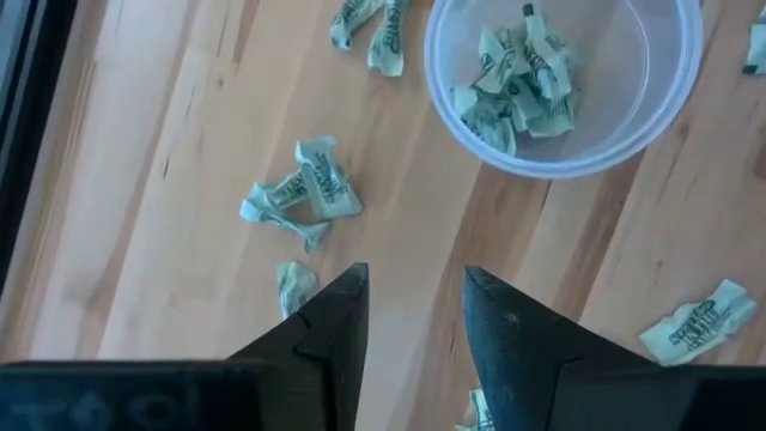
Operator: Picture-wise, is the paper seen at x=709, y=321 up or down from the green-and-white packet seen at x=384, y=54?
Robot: Down.
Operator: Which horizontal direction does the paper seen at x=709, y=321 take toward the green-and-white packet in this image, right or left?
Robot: Left.
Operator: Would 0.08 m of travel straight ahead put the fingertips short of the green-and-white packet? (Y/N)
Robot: Y.
